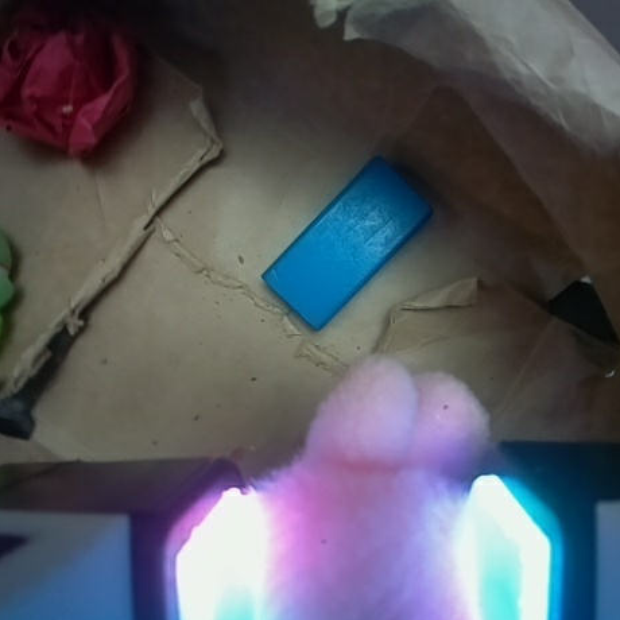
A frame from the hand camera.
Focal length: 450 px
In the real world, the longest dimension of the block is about 7.0 cm.
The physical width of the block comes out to 3.2 cm.
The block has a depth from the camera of 17.8 cm.
